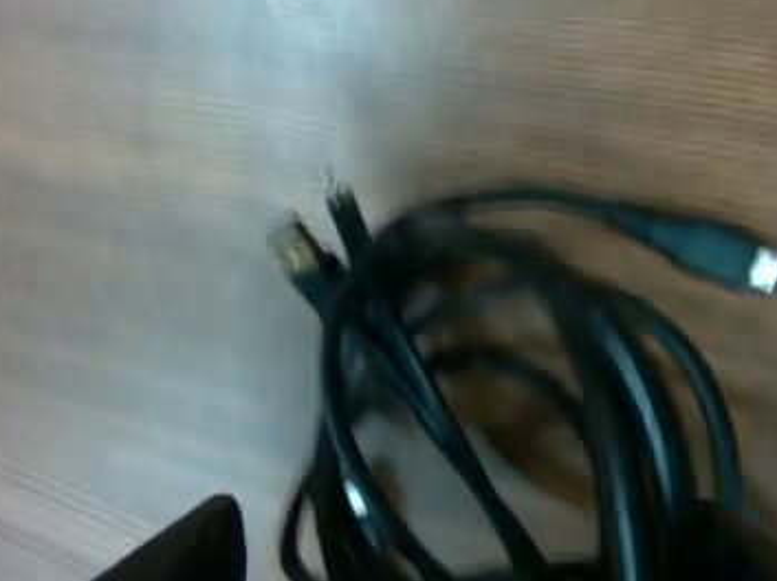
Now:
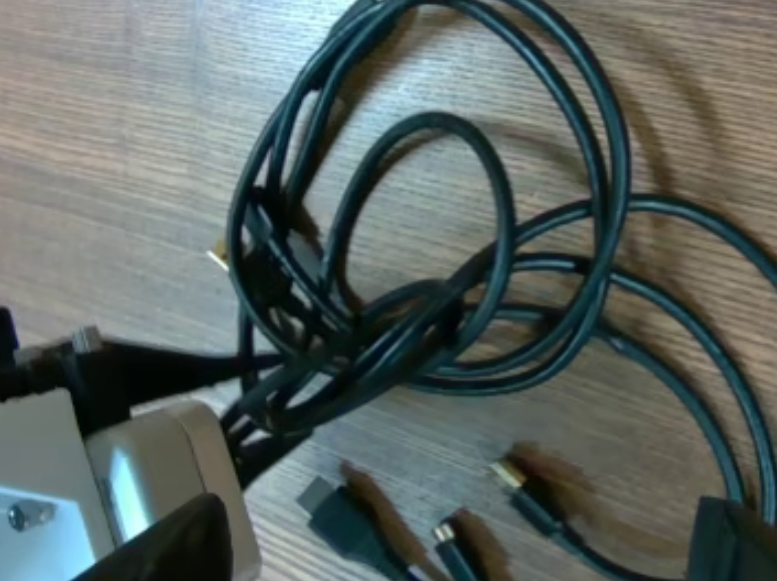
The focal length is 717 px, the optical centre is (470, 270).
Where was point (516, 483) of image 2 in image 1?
hidden
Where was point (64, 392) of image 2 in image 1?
moved
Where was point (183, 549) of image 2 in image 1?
on the gripper
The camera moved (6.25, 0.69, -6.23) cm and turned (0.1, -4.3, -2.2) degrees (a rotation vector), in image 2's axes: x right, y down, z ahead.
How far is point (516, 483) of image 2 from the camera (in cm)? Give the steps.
Match in image 1: hidden, so can't triangulate
Depth by eye ≈ 25.1 cm
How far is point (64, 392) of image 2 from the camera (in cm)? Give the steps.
Match in image 1: it moved, so can't triangulate
Depth by eye ≈ 16.0 cm
